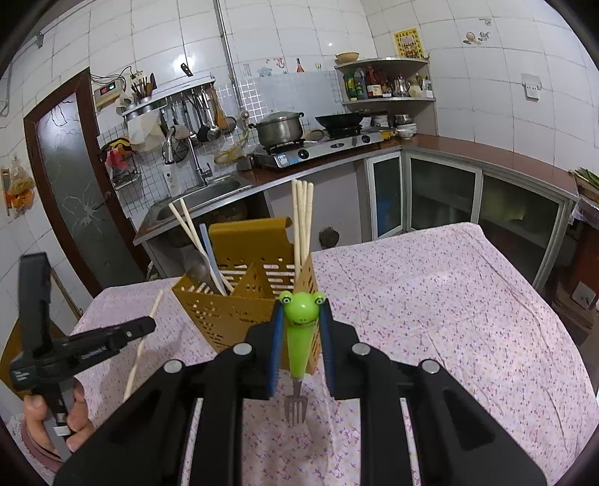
- extra camera distance the spot at pixel <224, 282> compared to the spot at pixel <267, 419>: 9.6 cm
- the spot at pixel <227, 119> vs the spot at pixel <282, 400> depth delta: 97.3 cm
- the spot at pixel <234, 71> depth from viewpoint: 112.5 cm
- the spot at pixel <193, 132> depth from viewpoint: 110.9 cm
- the spot at pixel <234, 71> → the spot at pixel <198, 182> length: 78.0 cm
- range to the spot at pixel <198, 182>: 131.9 cm
